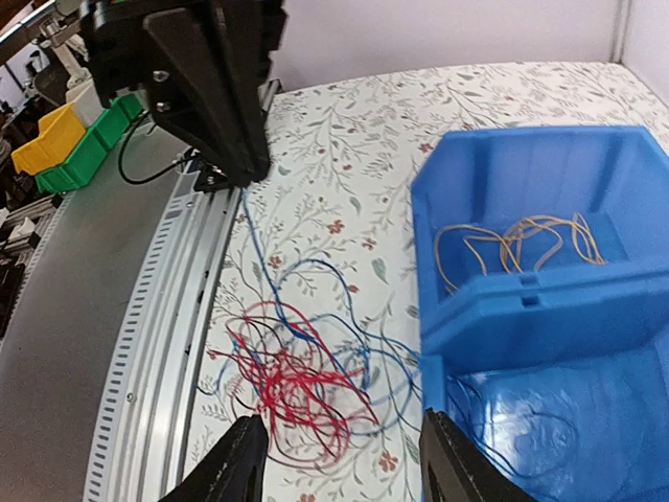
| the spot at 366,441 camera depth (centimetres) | 25.4 |
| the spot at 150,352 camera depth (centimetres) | 34.6 |
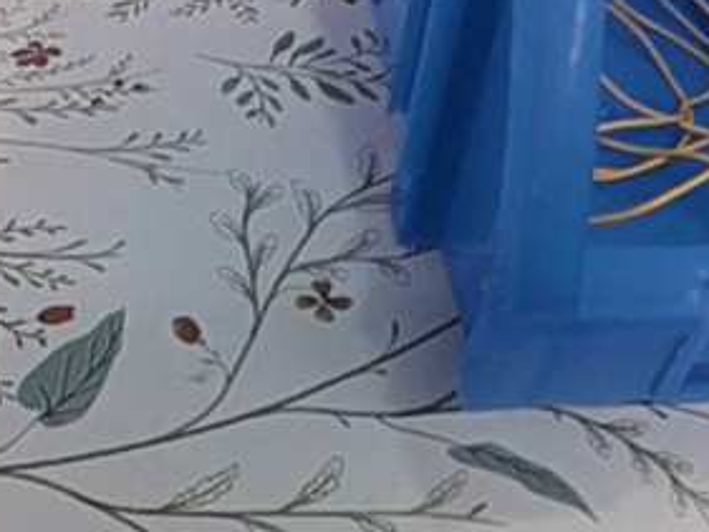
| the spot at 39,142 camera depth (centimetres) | 22.6 |
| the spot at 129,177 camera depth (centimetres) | 22.2 |
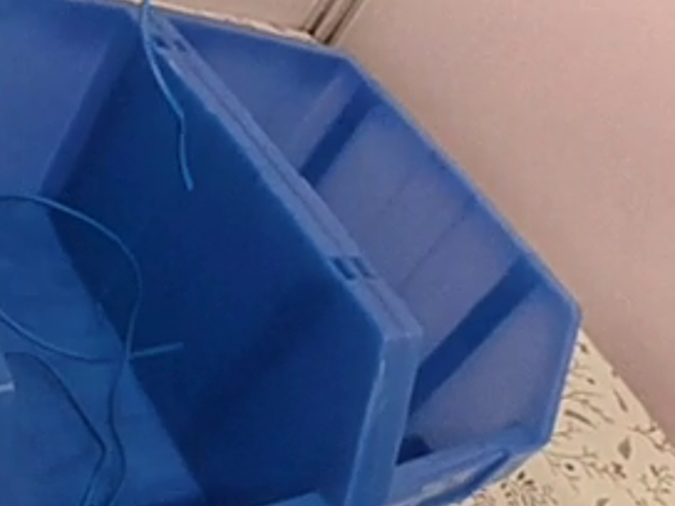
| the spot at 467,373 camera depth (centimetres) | 42.2 |
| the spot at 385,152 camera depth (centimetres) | 45.4 |
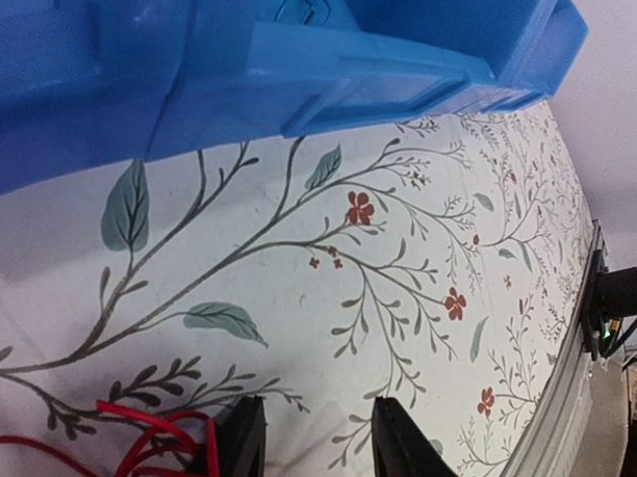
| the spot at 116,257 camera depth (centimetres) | 8.6 |
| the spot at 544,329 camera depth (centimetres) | 23.8 |
